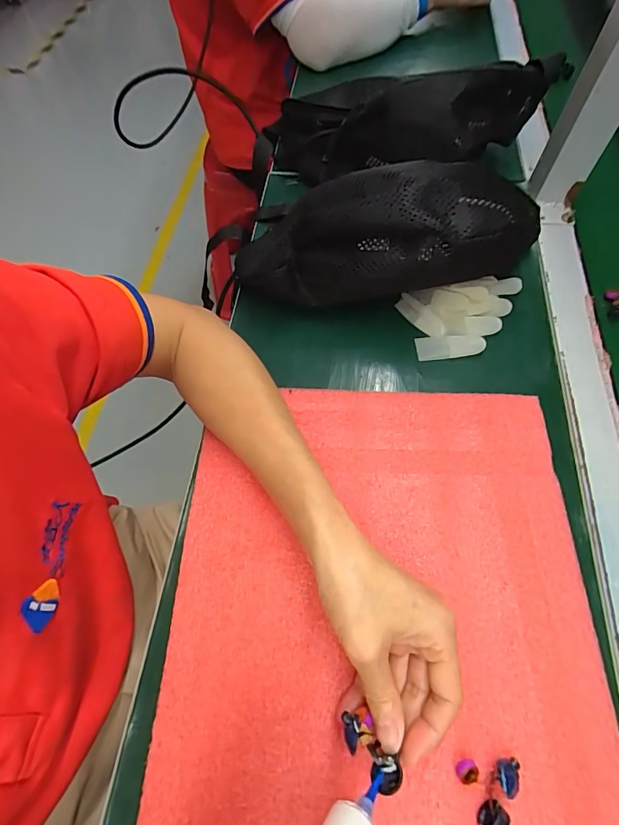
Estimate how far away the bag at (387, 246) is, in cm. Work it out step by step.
Endpoints: (235, 265), (537, 205)
Physical size ~ 26.4 cm
Apparent size = sqrt((537 - 235)**2 + (265 - 205)**2) = 308 px
Focal length ~ 420 px
Distance from the camera = focal length * physical size / apparent size = 420 * 26.4 / 308 = 36.0 cm
